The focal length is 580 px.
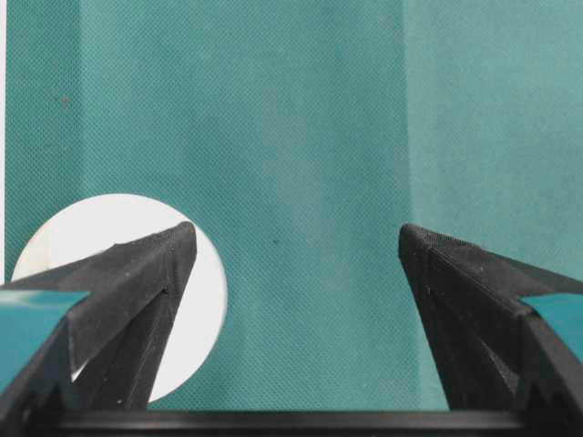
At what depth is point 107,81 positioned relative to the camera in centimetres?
23.5

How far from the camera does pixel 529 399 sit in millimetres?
91

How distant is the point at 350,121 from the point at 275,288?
0.075 m

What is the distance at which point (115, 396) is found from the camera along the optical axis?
125 mm

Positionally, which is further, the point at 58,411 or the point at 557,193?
the point at 557,193

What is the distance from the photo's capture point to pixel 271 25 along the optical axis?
0.240m

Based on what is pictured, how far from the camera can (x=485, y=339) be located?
0.107 meters

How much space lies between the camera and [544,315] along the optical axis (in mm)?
94

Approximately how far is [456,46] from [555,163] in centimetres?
6.4

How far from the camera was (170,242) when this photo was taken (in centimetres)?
14.4

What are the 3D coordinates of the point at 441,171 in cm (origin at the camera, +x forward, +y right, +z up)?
(23.8, 6.6, 1.8)

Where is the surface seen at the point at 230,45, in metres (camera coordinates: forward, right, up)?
(0.239, -0.021, 0.070)

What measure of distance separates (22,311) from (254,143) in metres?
0.149

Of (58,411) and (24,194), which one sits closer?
(58,411)

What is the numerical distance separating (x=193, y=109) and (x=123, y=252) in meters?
0.114

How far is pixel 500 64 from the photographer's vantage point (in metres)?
0.244

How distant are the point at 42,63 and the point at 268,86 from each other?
0.092 m

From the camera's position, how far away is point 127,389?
0.126 metres

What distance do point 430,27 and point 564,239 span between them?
0.104m

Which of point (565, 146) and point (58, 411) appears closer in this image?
point (58, 411)

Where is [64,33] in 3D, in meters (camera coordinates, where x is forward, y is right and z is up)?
(0.235, -0.089, 0.074)
